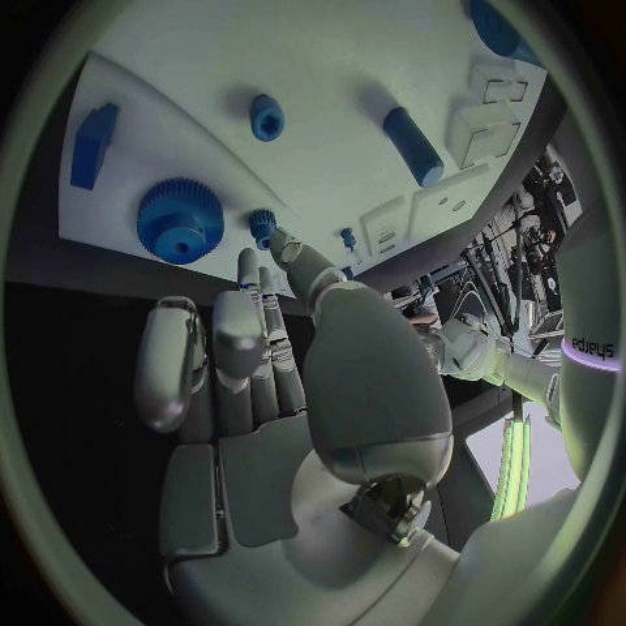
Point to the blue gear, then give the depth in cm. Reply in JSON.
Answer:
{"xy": [180, 217], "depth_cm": 8.1}

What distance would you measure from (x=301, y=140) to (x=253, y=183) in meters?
0.042

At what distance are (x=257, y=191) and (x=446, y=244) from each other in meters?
0.444

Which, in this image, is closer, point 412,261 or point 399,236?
point 399,236

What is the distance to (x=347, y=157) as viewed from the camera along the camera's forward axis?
0.092 metres

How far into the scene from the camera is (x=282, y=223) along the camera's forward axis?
0.483ft

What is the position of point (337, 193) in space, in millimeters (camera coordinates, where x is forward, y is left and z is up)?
(125, -23, 75)

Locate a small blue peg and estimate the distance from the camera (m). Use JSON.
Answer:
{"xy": [262, 224], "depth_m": 0.123}

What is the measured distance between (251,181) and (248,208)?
2.1 cm

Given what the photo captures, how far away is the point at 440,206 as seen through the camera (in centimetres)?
17.2

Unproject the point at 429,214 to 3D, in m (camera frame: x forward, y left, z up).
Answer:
(0.183, -0.158, 0.102)

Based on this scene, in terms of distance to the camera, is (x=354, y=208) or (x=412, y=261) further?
(x=412, y=261)

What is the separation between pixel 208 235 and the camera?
10.6cm

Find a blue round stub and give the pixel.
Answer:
(268, 116)

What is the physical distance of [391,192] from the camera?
14.7cm

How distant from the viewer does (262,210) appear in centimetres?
12.5

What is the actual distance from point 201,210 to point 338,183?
0.094m

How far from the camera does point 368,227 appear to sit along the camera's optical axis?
182mm

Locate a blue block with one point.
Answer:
(94, 142)

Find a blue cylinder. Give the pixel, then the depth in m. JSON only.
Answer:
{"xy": [412, 144], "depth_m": 0.062}

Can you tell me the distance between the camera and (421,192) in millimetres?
151

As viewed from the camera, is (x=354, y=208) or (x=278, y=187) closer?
(x=278, y=187)
